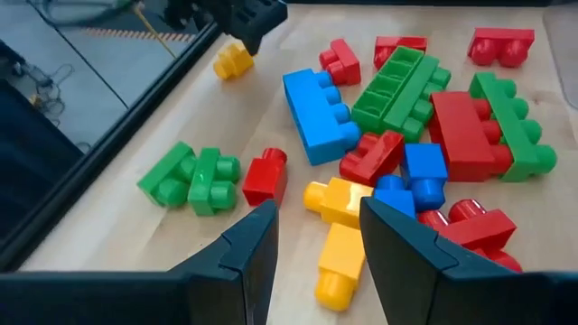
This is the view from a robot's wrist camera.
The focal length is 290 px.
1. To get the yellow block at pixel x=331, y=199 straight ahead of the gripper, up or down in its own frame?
down
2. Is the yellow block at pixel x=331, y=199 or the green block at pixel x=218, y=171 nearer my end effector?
yellow block
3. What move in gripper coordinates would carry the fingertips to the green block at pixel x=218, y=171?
left 8.4 cm / down 5.0 cm / forward 17.7 cm
